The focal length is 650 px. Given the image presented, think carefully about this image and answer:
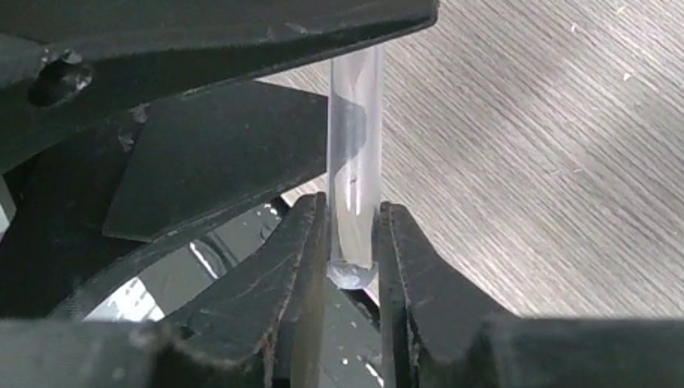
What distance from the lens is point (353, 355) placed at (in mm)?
362

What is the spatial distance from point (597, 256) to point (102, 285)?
23.4 cm

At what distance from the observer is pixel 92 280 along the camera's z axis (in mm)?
147

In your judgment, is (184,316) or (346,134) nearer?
(184,316)

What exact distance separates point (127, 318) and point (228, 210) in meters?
0.299

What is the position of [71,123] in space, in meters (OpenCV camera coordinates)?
(-0.041, -0.011, 0.100)

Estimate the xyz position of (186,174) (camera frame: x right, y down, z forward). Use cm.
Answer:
(-3.8, -0.5, 16.1)

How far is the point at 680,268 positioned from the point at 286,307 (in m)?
0.262

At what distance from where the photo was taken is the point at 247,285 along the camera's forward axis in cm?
9.3

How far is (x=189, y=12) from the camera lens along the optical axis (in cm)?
11.2

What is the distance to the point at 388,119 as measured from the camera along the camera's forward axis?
0.349 m

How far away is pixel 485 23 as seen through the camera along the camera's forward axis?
324 mm

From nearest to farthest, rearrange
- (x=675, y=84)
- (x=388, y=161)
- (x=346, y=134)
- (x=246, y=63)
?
(x=246, y=63)
(x=346, y=134)
(x=675, y=84)
(x=388, y=161)

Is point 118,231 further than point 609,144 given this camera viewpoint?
No

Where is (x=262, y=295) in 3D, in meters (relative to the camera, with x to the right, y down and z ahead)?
(-0.011, 0.014, 0.089)

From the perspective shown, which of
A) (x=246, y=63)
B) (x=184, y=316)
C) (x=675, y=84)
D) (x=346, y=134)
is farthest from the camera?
(x=675, y=84)

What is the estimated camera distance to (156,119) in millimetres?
167

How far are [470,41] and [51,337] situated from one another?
317mm

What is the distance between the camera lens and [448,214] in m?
0.337

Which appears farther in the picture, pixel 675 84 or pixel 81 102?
pixel 675 84

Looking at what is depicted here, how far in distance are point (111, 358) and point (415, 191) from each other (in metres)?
0.315

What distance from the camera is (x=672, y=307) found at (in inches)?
11.56

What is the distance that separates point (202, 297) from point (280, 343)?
0.84 inches
